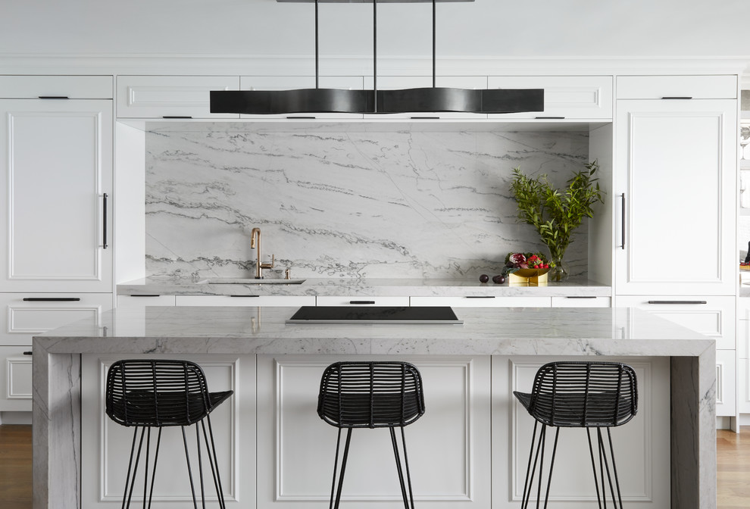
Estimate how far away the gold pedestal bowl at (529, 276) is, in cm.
418.8
